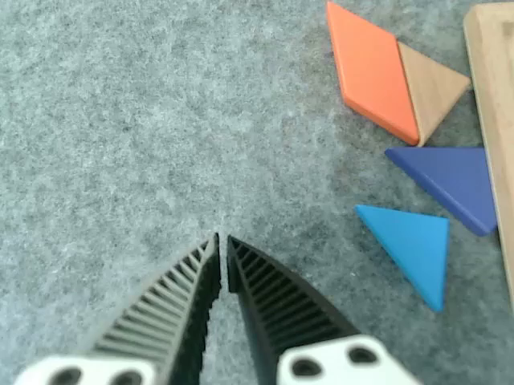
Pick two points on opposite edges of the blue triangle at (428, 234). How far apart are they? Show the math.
True span ~ 2.4 cm
Endpoints: (394, 261), (448, 219)
Span in the image = sqrt((448 - 394)**2 + (261 - 219)**2) = 68 px
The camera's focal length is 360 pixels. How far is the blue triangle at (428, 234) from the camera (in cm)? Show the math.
Distance from the camera = focal length * true span / span in the image = 360 * 2.4 / 68 = 12.7 cm
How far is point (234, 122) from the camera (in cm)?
16.1
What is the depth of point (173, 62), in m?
0.173
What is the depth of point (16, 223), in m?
0.166
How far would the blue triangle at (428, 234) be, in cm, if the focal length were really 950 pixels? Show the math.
Distance from the camera = focal length * true span / span in the image = 950 * 2.4 / 68 = 33.5 cm
